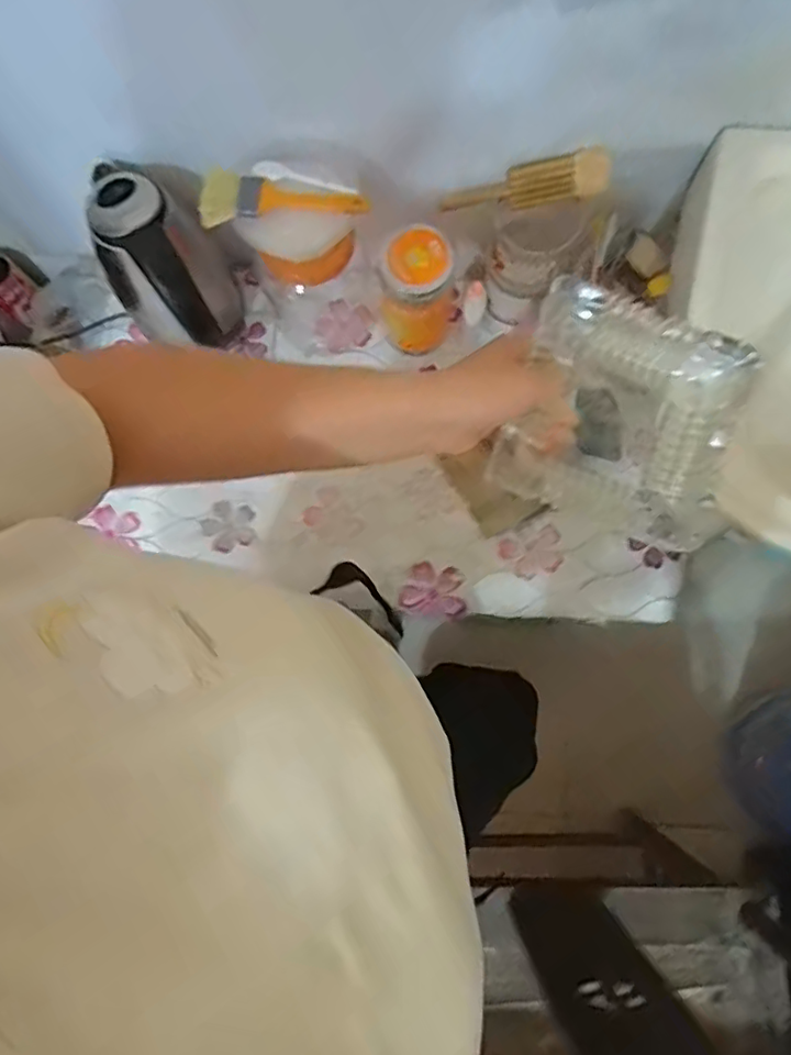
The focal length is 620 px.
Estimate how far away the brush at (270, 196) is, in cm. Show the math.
Edge pixels: (198, 213), (364, 198)
Real span across the line of sight ~ 18.5 cm
Span in pixels = sqrt((364 - 198)**2 + (213 - 198)**2) = 167 px
Depth = focal length * real span / span in pixels = 620 * 18.5 / 167 = 68.7 cm
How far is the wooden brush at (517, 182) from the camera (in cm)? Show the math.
Edge pixels: (438, 209), (612, 167)
Real span across the line of sight ~ 21.0 cm
Span in pixels = sqrt((612 - 438)**2 + (209 - 167)**2) = 179 px
Depth = focal length * real span / span in pixels = 620 * 21.0 / 179 = 72.7 cm
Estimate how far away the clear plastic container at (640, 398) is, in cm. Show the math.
Edge pixels: (493, 447), (723, 523)
Real span across the line of sight ~ 17.3 cm
Span in pixels = sqrt((723 - 493)**2 + (523 - 447)**2) = 242 px
Depth = focal length * real span / span in pixels = 620 * 17.3 / 242 = 44.3 cm
